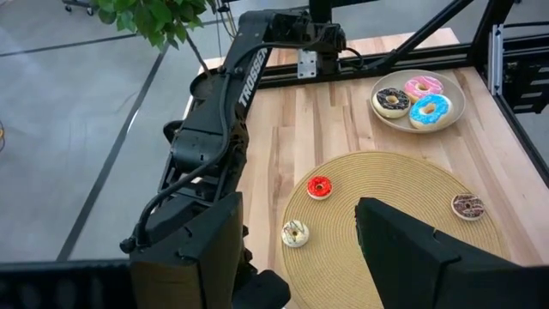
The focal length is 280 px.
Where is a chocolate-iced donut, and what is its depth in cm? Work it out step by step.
Pixel: (391, 99)
Endpoints: (373, 103), (410, 103)
Size in pixels = 410 - 373 = 37 px
Real size ~ 8.0 cm
Distance = focal length * real size / size in pixels = 280 * 8.0 / 37 = 60.5 cm
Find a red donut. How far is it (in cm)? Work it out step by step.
Pixel: (319, 184)
Endpoints: (307, 187), (331, 187)
Size in pixels = 331 - 307 = 24 px
Real size ~ 4.7 cm
Distance = focal length * real size / size in pixels = 280 * 4.7 / 24 = 54.8 cm
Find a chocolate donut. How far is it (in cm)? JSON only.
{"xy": [467, 205], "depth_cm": 47.5}
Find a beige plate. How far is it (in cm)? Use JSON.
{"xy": [393, 81], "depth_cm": 67.3}
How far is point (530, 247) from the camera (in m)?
0.433
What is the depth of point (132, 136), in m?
2.098
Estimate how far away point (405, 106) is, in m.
0.611
